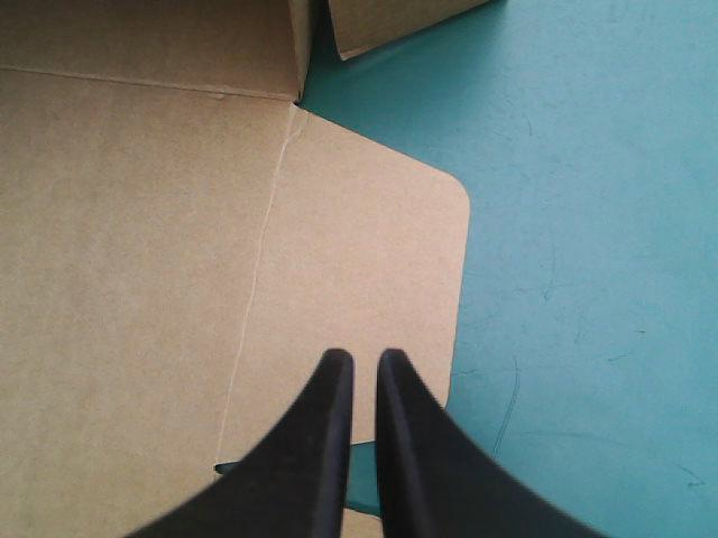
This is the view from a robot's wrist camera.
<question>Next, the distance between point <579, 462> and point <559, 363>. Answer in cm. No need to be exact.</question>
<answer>approximately 4 centimeters</answer>
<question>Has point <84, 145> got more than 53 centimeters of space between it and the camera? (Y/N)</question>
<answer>N</answer>
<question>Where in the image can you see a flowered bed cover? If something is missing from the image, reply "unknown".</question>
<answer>unknown</answer>
